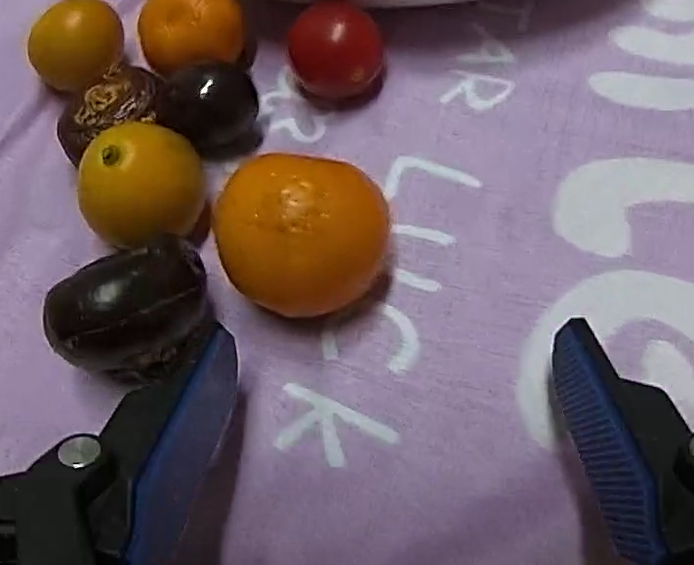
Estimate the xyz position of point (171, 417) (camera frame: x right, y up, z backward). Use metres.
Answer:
(-0.028, -0.022, -0.093)

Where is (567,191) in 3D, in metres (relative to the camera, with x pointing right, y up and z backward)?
(0.059, 0.024, -0.153)

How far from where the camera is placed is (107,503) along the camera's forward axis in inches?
2.97

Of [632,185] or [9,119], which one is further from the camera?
[9,119]

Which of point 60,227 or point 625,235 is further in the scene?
point 60,227

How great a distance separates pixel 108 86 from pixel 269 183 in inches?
3.45

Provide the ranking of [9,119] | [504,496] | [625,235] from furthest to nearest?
[9,119]
[625,235]
[504,496]

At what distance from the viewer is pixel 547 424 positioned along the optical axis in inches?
4.94

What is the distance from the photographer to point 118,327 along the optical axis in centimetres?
12.2

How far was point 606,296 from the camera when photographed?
0.451 ft

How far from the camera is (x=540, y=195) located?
0.506 feet

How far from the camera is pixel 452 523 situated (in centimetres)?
11.7

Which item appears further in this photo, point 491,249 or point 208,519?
point 491,249

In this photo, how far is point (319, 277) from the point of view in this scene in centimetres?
12.5

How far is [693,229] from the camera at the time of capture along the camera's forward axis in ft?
0.46

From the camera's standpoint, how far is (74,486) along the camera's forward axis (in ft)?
0.24

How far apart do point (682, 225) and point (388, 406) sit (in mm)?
89

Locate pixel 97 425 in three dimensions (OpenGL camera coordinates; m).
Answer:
(-0.063, -0.038, -0.141)

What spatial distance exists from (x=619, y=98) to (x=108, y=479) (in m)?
0.17

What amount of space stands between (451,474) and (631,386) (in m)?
0.05

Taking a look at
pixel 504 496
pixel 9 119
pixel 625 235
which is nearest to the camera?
pixel 504 496

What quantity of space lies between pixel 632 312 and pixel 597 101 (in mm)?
70

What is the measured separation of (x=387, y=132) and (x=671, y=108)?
8.8 centimetres
